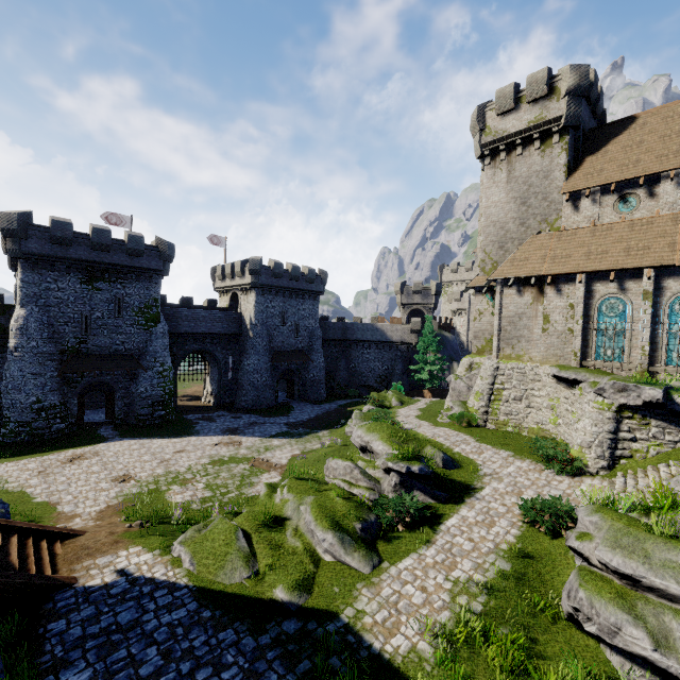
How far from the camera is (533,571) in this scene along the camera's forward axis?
32.2 ft

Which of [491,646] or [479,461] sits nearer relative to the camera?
[491,646]

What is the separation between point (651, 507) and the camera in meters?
8.59

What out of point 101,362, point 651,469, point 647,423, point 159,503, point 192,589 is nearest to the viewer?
point 192,589

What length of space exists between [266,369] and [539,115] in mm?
33918

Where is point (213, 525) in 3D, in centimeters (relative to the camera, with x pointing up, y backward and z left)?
(-611, -1120, 418)

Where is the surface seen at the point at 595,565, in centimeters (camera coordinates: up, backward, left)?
(-544, -820, -616)

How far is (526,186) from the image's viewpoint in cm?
2547

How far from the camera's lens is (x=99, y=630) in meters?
7.72

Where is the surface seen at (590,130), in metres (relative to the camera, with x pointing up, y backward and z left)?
(15.44, -25.02, -18.41)

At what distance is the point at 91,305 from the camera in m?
28.8

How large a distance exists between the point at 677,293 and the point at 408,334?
31.8 meters

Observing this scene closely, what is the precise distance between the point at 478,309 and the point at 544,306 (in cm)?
636

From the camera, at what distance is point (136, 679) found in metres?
6.70

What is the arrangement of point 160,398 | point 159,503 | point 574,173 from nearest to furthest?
point 159,503 → point 574,173 → point 160,398

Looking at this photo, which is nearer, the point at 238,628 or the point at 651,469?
the point at 238,628

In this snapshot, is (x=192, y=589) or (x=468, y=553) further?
(x=468, y=553)

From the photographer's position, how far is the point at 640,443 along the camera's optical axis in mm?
14766

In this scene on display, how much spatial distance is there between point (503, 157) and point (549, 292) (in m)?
12.2

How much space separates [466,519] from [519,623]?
12.7ft

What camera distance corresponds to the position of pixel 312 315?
45.5 meters

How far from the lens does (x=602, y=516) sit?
8.66m

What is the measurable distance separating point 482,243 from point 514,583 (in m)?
24.5
